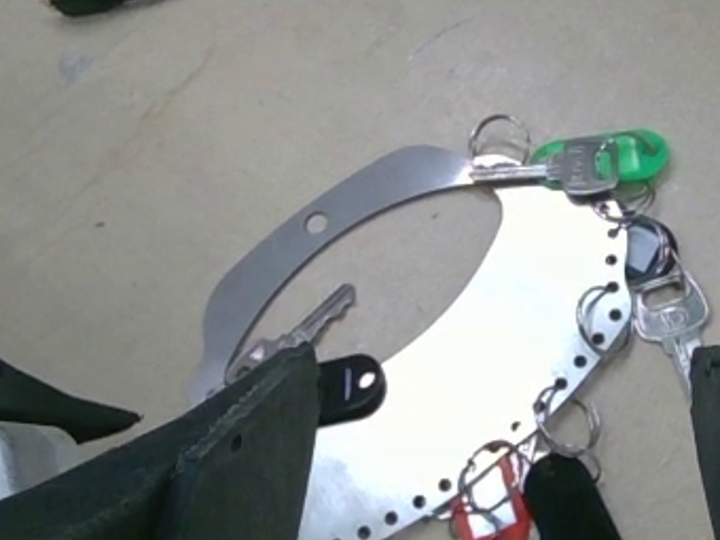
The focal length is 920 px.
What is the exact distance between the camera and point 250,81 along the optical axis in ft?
1.24

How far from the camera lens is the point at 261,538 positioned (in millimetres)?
120

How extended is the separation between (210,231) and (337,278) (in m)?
0.06

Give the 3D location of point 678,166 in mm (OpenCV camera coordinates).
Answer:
(113, -36, 311)

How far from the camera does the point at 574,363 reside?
29.6 cm

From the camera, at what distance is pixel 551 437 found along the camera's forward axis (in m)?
0.29

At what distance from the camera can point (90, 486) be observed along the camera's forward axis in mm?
94

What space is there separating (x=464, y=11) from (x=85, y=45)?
0.16m

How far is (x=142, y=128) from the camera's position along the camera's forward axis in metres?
0.38

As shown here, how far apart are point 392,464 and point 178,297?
4.11 inches

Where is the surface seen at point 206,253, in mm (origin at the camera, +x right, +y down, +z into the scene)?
(-55, -7, 355)

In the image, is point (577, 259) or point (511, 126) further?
point (511, 126)

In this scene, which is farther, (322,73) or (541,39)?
(322,73)

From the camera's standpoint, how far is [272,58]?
1.242 ft

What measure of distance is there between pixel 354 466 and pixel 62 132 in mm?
190

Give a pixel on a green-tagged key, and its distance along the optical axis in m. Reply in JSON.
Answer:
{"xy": [610, 166], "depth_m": 0.314}

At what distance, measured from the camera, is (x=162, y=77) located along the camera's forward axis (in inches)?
15.38

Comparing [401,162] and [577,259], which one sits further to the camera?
[401,162]
